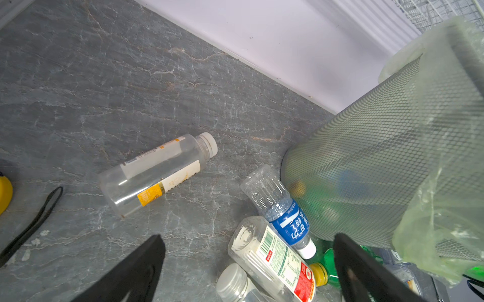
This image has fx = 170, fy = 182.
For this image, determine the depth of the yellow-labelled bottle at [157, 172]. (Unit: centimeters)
Around 21.3 centimeters
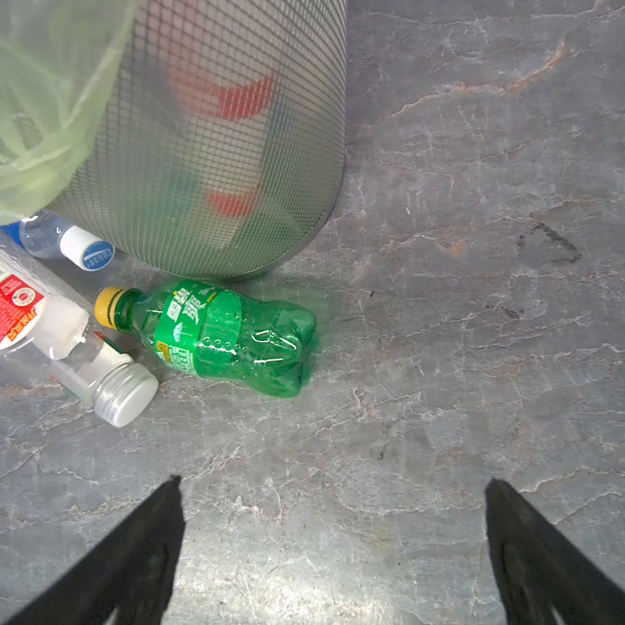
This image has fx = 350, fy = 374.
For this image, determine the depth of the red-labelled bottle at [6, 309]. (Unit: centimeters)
Around 23.7 centimeters
